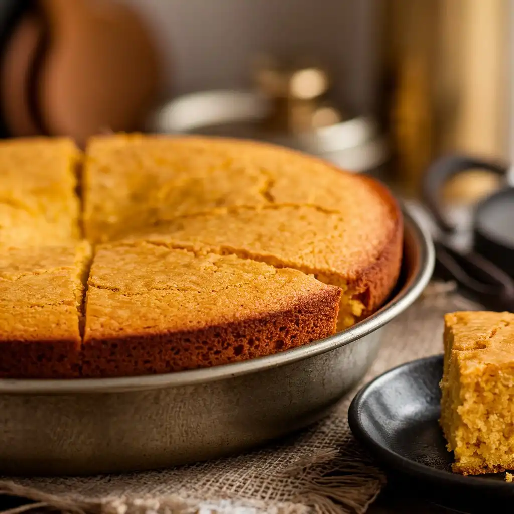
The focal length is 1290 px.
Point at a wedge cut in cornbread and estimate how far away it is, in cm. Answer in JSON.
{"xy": [195, 309], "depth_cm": 40.9}
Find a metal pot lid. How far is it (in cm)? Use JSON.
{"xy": [250, 119], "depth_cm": 81.9}
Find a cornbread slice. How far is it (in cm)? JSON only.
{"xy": [212, 183], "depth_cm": 49.8}
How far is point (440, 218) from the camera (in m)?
0.566
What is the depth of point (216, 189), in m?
0.493
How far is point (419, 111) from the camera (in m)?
0.797
